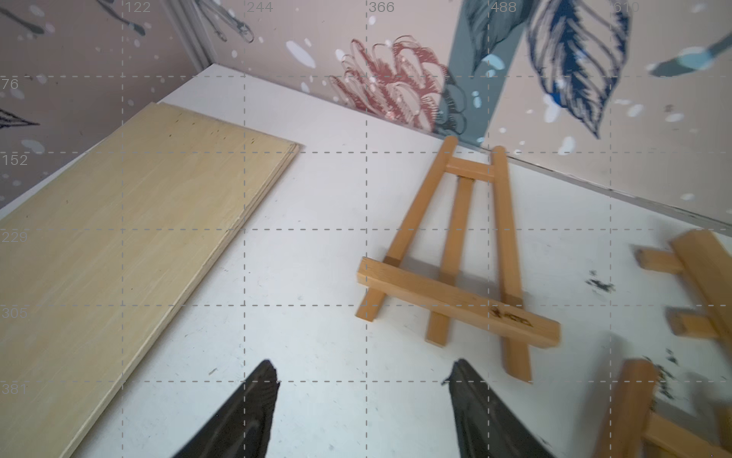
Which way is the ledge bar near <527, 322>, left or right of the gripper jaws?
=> right
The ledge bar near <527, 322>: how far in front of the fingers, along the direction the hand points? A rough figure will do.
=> 0.11m
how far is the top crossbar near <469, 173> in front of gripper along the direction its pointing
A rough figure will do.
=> 0.29m
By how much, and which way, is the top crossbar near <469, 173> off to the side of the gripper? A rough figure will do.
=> 0.14m right
